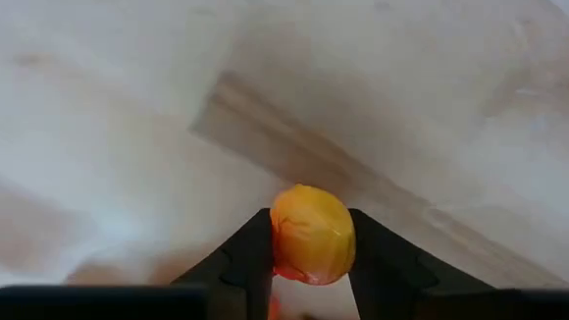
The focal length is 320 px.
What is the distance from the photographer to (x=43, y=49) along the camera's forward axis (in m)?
0.091

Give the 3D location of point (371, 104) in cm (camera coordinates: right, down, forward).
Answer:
(2.7, -1.7, 10.2)

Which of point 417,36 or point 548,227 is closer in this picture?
point 417,36

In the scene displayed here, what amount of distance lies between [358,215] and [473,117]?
50 mm

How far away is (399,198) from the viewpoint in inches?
4.56

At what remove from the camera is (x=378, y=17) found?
92 mm

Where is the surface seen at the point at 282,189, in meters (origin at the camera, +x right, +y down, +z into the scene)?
(-0.001, 0.011, 0.113)

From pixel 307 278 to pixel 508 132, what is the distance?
0.083 metres

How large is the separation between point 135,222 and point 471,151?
12.2cm

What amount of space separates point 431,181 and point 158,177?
3.76 inches

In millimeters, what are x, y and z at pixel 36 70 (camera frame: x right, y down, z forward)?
(-74, -27, 94)

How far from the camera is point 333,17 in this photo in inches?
3.59

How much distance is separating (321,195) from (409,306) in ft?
0.131

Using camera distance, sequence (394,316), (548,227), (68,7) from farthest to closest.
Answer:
(548,227), (68,7), (394,316)

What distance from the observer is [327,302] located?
0.135 metres

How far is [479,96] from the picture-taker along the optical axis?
4.01 inches

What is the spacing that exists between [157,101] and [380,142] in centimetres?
7.3

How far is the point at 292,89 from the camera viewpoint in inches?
3.89

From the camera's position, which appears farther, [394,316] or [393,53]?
[393,53]

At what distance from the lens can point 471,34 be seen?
0.309 feet

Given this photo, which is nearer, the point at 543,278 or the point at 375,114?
the point at 375,114

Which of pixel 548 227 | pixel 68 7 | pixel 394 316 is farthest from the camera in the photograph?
pixel 548 227

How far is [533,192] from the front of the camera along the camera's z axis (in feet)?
0.384
